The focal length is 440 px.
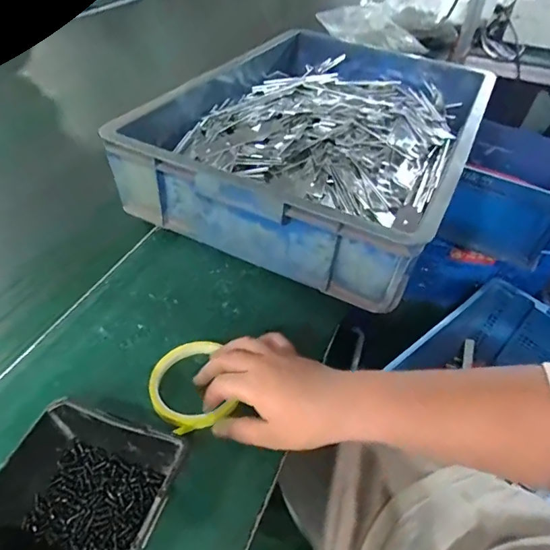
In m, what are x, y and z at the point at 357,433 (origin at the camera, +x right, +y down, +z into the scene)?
(0.070, 0.134, 0.373)

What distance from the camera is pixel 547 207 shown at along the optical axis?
3.791ft

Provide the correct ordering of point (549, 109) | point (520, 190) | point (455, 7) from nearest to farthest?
point (520, 190) → point (455, 7) → point (549, 109)

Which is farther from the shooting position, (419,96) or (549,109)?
(549,109)

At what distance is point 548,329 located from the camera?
121.1 cm

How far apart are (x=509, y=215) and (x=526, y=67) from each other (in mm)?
511

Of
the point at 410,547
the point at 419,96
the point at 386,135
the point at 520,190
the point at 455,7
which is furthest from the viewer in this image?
the point at 455,7

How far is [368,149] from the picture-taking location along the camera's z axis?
76.4 centimetres

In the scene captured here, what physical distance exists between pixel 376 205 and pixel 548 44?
3.521 feet

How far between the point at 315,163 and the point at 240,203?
267 millimetres

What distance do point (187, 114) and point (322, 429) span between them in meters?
0.508

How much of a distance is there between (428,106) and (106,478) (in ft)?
2.610

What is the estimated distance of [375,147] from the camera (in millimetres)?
756

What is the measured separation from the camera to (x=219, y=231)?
0.574 meters

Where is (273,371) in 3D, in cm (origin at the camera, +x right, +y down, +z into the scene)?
(-0.1, 8.6, 39.3)

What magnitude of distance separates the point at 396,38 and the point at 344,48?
502mm

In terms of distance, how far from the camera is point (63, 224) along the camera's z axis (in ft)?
3.123

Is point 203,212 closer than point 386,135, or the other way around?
point 203,212

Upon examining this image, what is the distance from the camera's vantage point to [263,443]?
0.384m

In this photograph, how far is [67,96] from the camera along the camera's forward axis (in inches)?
71.08

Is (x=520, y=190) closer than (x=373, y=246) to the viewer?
No

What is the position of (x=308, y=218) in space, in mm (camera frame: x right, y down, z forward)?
(36, -61, 474)

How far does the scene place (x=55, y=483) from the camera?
0.356 metres
